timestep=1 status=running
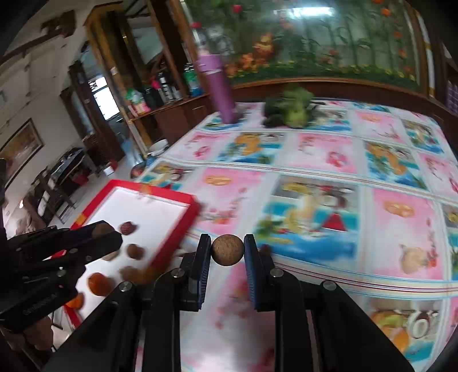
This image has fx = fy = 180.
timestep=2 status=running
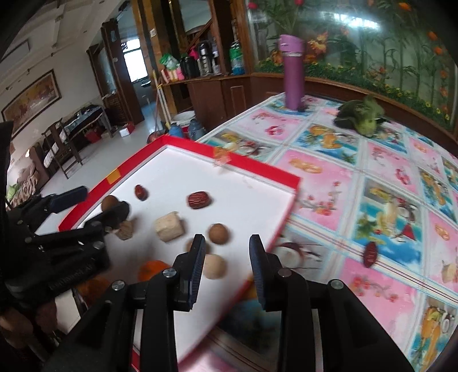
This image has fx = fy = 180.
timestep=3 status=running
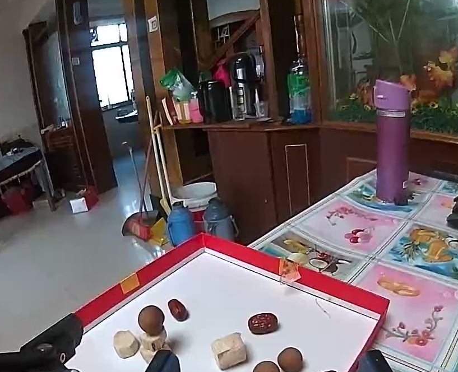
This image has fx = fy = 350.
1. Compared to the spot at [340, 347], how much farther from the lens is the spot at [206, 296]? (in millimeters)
96 mm
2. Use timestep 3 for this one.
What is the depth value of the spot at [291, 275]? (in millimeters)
356 mm
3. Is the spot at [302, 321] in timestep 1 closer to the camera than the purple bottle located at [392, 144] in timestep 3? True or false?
true
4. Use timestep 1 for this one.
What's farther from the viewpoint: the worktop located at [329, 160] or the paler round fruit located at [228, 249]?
the worktop
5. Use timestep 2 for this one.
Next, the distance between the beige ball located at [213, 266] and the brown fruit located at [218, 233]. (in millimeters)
33 mm
